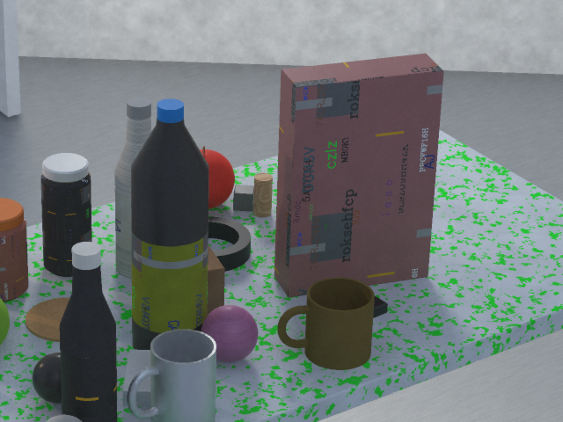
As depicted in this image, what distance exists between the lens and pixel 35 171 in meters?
4.719

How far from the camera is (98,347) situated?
2.007 metres

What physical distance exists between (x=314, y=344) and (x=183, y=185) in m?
0.256

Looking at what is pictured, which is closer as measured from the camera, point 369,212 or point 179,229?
point 179,229

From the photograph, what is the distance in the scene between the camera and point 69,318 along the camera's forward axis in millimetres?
2003

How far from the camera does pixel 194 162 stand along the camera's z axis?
2.124 m

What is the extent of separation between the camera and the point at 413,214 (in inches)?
93.05

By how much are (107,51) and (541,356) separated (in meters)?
1.828

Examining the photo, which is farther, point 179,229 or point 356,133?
point 356,133

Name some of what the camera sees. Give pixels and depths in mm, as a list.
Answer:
- cylinder [262,195]: 2527 mm
- bottle [88,343]: 2001 mm

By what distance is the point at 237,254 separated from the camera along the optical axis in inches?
94.94

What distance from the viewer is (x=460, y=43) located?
17.425 ft

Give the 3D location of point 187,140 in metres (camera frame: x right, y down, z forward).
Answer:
(-0.104, -0.079, 2.121)

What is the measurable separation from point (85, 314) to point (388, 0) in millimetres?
3368

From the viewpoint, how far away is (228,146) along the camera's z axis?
16.008 ft

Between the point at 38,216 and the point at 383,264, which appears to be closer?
the point at 383,264

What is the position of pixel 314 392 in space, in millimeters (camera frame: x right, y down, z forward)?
(38, 207, 2174)

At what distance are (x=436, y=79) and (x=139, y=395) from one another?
1.719 feet
